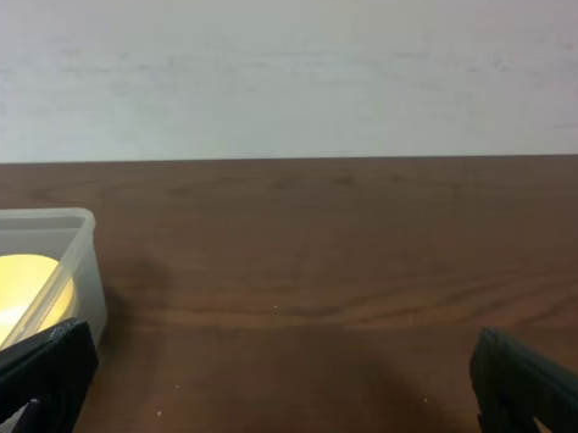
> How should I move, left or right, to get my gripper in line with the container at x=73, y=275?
Left.
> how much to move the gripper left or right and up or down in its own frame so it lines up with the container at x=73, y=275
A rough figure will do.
14 cm left / 8 cm down.
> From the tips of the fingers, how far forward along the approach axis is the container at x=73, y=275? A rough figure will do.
15 cm.
